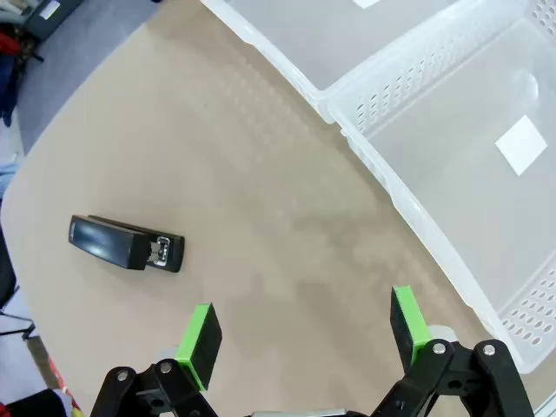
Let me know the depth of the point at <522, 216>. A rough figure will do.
Around 8 inches.
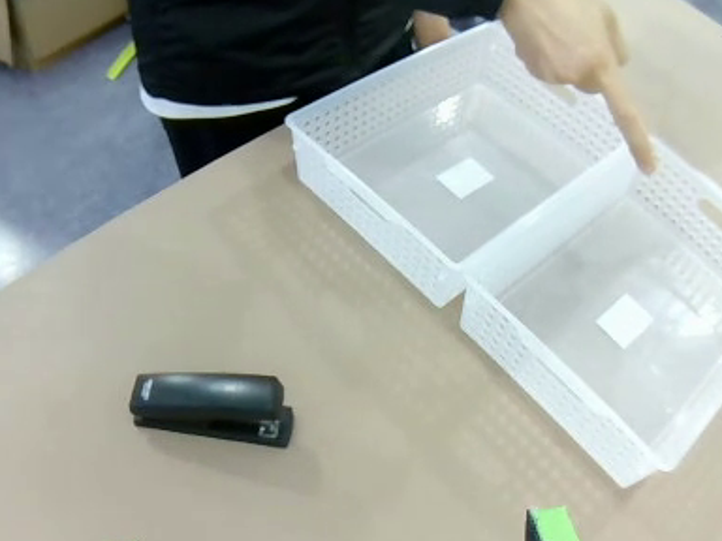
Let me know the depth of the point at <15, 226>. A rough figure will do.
Around 69 inches.
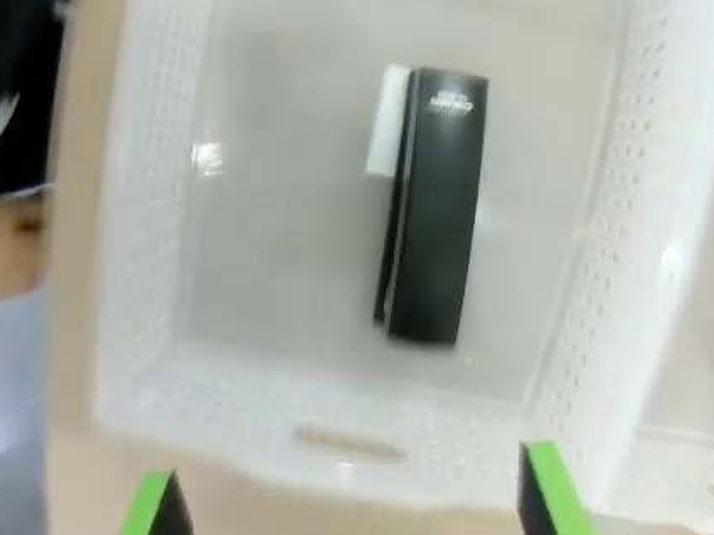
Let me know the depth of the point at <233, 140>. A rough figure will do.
Around 11 inches.
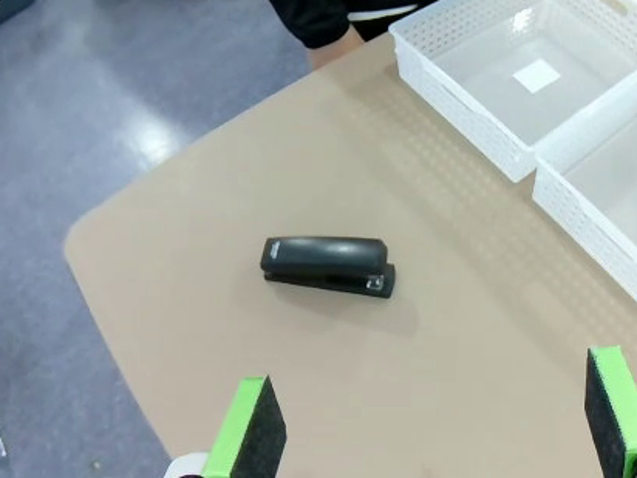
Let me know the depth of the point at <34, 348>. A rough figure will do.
Around 60 inches.
